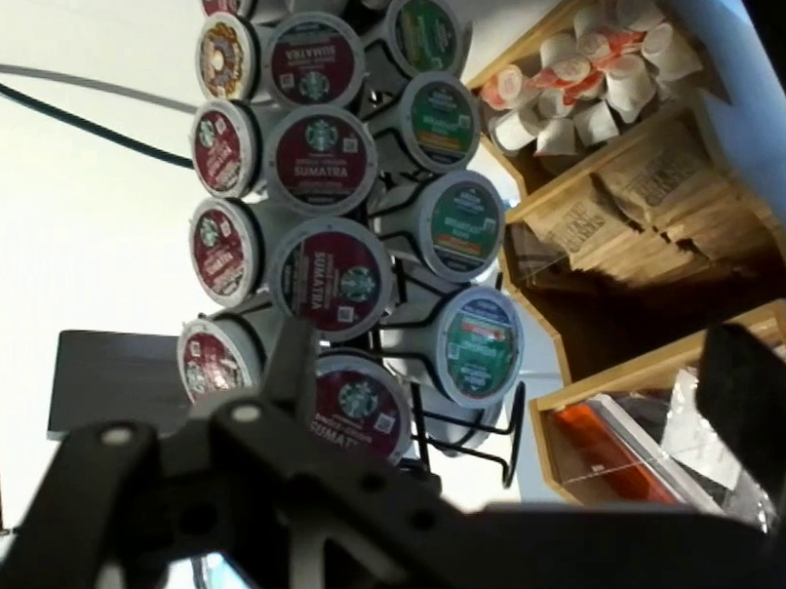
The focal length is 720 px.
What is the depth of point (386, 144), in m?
0.335
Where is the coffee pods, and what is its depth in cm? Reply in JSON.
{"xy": [323, 158], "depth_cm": 30.9}
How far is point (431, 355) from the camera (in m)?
0.279
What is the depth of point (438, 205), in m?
0.309
